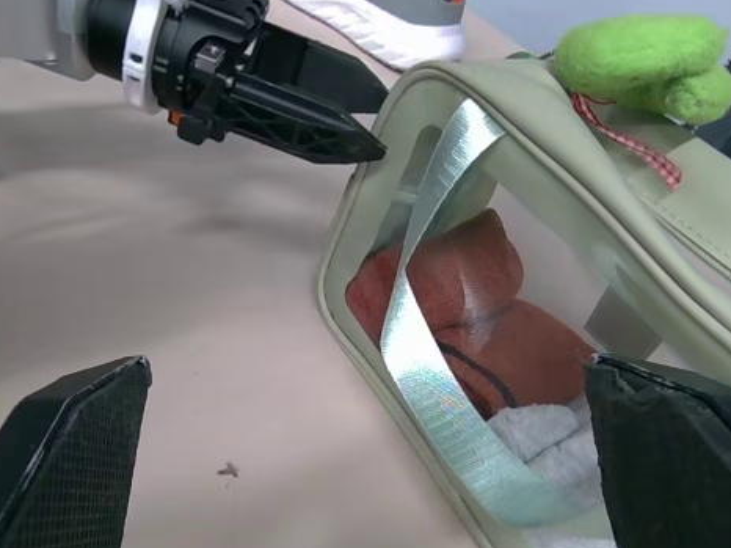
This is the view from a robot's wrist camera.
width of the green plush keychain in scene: 4cm
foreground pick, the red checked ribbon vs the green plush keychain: the green plush keychain
